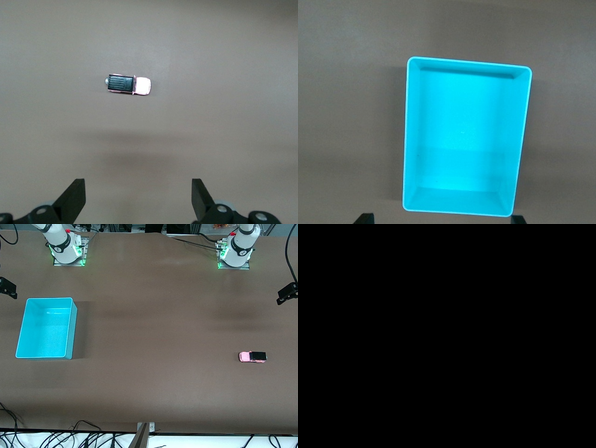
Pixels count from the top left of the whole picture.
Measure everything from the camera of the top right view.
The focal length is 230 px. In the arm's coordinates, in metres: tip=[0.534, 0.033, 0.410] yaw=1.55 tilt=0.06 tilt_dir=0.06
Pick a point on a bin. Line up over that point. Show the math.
Bin: at (467, 135)
Going straight down, the gripper lands at: (452, 130)
Error right in the picture ≈ 0.034 m
Error up in the picture ≈ -0.015 m
Picture right, in the arm's axes = (cos(yaw), sin(yaw)) = (cos(1.55), sin(1.55)) = (0.021, 1.000)
Picture up, in the arm's axes = (-sin(yaw), cos(yaw)) = (-1.000, 0.021)
Move = error right · picture right + error up · picture up = 0.034 · (0.021, 1.000) + (-0.015) · (-1.000, 0.021) = (0.016, 0.034) m
New position = tip + move = (0.534, 0.033) + (0.016, 0.034) = (0.550, 0.067) m
Distance to move = √(0.016² + 0.034²) = 0.038 m
Lined up to begin with (within 0.02 m)? 0.038 ≥ 0.02, so no
